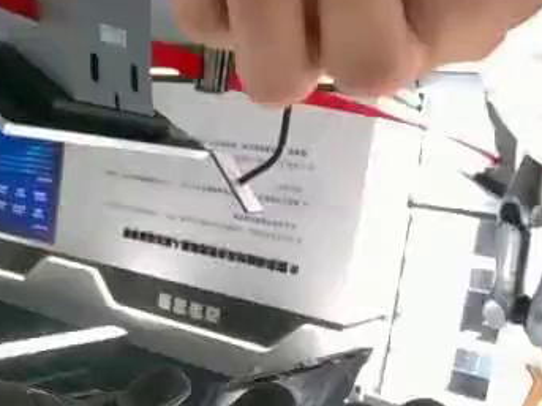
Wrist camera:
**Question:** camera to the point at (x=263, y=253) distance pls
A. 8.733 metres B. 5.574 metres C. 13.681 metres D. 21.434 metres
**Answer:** B. 5.574 metres

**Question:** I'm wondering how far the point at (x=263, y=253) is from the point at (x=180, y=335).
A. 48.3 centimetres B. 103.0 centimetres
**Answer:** B. 103.0 centimetres

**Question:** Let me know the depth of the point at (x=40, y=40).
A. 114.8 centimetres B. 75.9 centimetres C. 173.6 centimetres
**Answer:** A. 114.8 centimetres

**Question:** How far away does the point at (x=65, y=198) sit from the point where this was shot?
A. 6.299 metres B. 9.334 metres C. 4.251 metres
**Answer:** A. 6.299 metres

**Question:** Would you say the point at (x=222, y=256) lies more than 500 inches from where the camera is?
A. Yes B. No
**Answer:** B. No

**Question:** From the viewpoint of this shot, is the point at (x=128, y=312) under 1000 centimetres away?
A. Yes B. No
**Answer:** A. Yes

